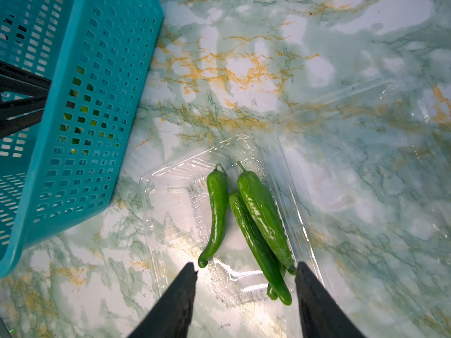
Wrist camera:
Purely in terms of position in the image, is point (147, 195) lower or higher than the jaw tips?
higher
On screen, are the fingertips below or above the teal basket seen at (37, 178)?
below
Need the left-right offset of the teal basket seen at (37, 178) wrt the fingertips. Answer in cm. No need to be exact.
left: 18
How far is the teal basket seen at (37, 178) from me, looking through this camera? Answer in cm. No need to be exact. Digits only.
17
